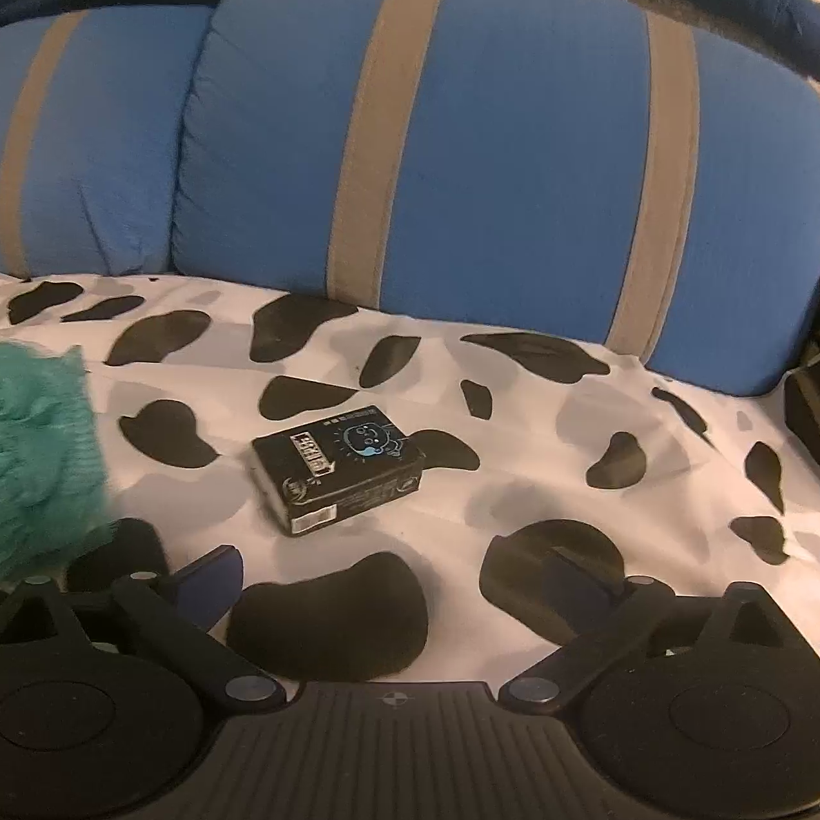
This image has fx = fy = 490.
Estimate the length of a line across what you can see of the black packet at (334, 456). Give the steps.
Actual size ≈ 5.2 cm
Edge pixels: (321, 419), (355, 515)
Size in pixels = sqrt((355 - 321)^2 + (515 - 419)^2) = 102 px
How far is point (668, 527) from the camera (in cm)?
21.4
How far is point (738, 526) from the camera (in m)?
0.209
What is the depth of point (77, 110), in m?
0.314
